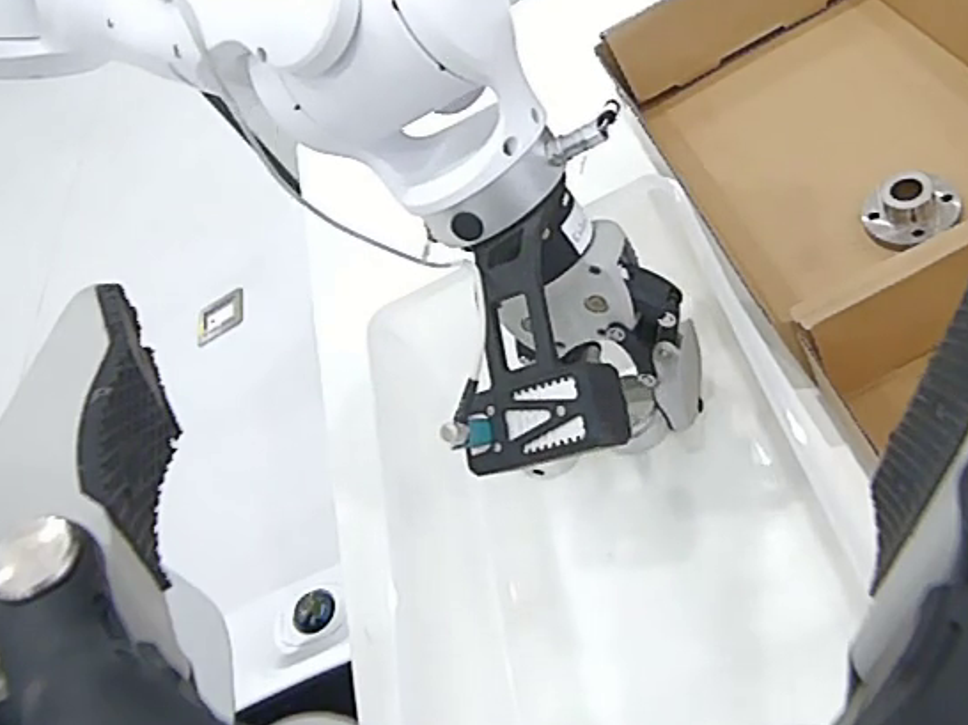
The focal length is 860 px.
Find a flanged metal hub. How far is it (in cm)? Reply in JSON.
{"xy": [906, 208], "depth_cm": 48.9}
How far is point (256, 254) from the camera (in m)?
1.954
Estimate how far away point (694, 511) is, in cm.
44.4
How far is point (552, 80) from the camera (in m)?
0.751
